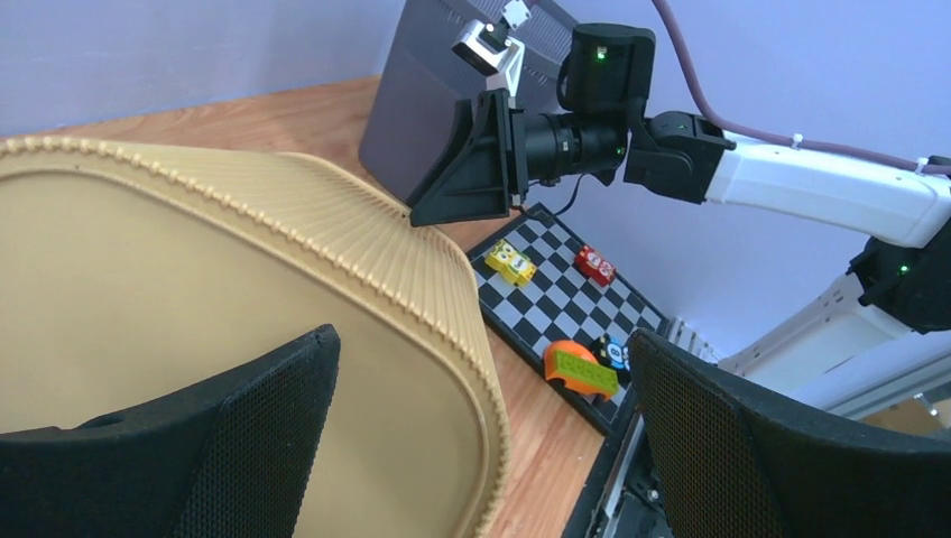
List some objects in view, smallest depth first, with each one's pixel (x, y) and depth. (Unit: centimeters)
- orange and green toy: [570, 362]; 62.1 cm
- yellow toy car: [513, 265]; 71.3 cm
- black and white checkered board: [560, 304]; 73.4 cm
- red toy car: [589, 261]; 81.5 cm

